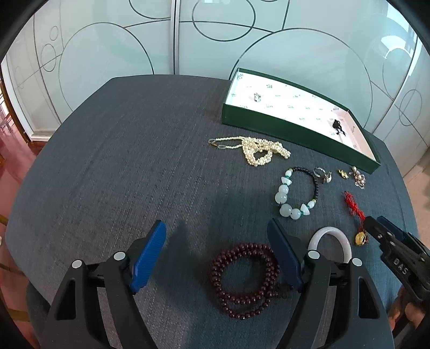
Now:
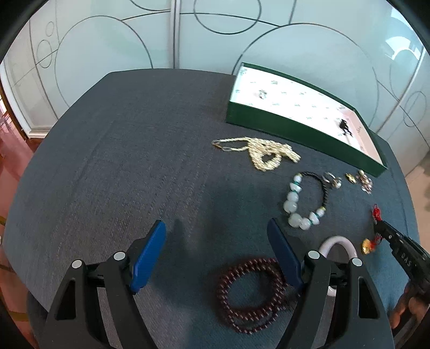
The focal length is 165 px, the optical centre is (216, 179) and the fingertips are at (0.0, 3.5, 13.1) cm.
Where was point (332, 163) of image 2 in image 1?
[324, 159]
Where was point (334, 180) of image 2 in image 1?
[325, 175]
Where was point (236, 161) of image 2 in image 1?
[230, 157]
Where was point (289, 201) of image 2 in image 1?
[280, 193]
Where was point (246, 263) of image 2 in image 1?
[238, 247]
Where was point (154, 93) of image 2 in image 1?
[154, 97]
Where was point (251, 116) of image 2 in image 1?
[246, 117]
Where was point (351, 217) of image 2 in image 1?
[343, 208]
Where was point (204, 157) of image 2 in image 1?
[200, 154]
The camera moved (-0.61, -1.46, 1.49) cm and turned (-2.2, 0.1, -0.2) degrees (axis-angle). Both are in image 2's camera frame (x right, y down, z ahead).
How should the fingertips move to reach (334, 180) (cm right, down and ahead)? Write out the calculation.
Match in image 1: (325, 175)
Lens distortion: too large to triangulate
Depth ≈ 17.9 cm
Right of the camera ≈ 15.7 cm
Down from the camera ≈ 0.1 cm
From the fingertips = (right, down, depth) - fingertips = (15.7, 0.1, 17.9) - (0.0, 3.5, 13.1) = (15.7, -3.4, 4.8) cm
Between the fingers? no
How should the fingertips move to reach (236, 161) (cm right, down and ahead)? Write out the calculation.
Match in image 1: (230, 157)
Lens distortion: small
With the camera's turn undone = (230, 157) rotated by (2.2, -0.1, 0.2) degrees = (230, 151)
Disparity in y = 151 - 161 = -10 px
Pixels from centre = 151 - 179 = -28 px
Depth = (focal length * move down - pixels from centre * move ahead) / disparity = (165 * (-1.46) - (-28) * 1.49) / (-10) = (-240.9 - (-41.72)) / (-10) = -199.18 / (-10) = 19.9 cm
Right of the camera = (x - centre x) * depth / focal length = (236 - 216) * 19.9 / 165 = 2.4 cm
Down from the camera = (y - centre y) * depth / focal length = (161 - 179) * 19.9 / 165 = -2.2 cm
From the fingertips = (right, down, depth) - fingertips = (2.4, -2.2, 19.9) - (0.0, 3.5, 13.1) = (2.4, -5.7, 6.8) cm
Between the fingers? no
